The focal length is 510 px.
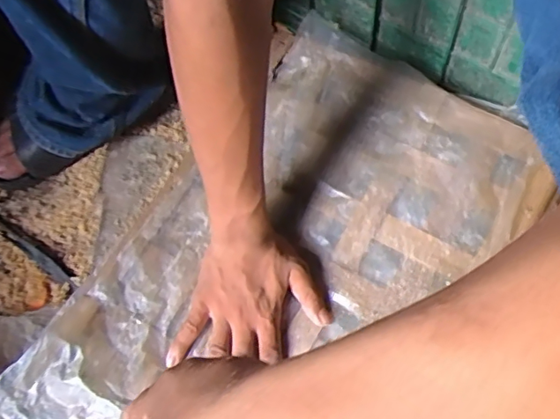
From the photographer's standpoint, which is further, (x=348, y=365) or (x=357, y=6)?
(x=357, y=6)

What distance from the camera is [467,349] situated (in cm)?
8.1

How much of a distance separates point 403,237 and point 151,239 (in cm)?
25.8

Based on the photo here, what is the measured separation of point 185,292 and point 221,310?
52mm

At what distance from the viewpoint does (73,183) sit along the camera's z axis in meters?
0.65

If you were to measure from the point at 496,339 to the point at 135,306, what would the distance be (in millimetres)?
471

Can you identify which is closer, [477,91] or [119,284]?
[119,284]

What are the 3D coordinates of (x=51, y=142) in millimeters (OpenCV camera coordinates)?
(-258, -77, 597)

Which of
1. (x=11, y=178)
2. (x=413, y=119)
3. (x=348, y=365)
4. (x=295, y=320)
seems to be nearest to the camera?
(x=348, y=365)

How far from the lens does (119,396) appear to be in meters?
0.47

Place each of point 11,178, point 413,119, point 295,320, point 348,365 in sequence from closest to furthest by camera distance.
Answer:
point 348,365 → point 295,320 → point 413,119 → point 11,178

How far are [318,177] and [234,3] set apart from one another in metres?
0.27

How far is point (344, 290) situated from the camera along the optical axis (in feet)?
1.62

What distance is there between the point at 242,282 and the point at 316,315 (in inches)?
3.01

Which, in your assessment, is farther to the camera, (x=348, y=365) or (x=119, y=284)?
(x=119, y=284)

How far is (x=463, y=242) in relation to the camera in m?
0.49

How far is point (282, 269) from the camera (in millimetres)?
481

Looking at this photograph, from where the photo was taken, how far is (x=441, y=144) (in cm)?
53.5

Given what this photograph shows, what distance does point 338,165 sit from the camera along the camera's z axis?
54.0 centimetres

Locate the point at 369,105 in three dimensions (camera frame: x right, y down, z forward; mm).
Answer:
(100, -117, 568)

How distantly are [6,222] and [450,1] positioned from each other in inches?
22.21

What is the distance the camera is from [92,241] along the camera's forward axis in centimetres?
61.4

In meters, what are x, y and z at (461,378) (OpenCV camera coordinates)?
(0.029, 0.027, 0.080)
